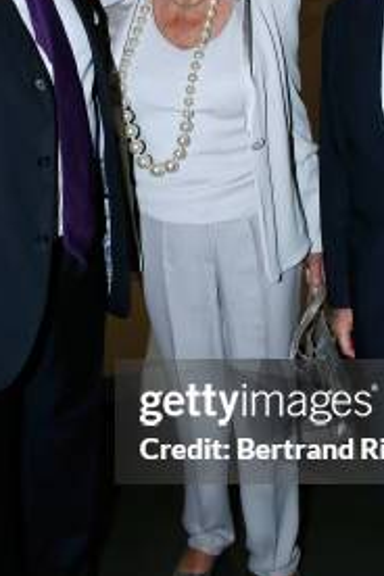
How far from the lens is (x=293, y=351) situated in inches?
93.6

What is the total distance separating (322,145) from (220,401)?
718mm

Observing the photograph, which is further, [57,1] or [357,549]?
[357,549]

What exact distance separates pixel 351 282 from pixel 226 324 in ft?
1.21

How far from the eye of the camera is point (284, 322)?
7.73 ft

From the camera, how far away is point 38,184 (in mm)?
1882

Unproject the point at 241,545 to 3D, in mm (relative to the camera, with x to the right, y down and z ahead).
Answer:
(153, 795, 2971)

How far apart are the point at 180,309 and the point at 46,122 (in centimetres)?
68

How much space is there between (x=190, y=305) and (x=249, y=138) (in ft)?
1.46

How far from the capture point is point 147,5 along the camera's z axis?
2.22 metres

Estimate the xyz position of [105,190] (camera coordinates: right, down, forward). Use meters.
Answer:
(-0.20, -0.23, 2.20)

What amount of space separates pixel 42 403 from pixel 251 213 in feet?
2.18

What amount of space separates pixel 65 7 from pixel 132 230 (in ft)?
2.06

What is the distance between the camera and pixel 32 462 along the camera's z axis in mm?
2297

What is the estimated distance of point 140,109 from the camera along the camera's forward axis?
220cm

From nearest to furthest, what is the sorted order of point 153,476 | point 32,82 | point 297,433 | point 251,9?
point 32,82, point 251,9, point 297,433, point 153,476

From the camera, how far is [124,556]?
2.96m

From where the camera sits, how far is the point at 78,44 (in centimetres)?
204

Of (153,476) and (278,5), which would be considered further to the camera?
(153,476)

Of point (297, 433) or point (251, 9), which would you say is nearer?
point (251, 9)

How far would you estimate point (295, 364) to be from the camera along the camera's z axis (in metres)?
2.39

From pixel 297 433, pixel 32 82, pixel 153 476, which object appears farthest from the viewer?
pixel 153 476

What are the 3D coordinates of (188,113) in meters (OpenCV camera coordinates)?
(-0.01, -0.41, 2.16)
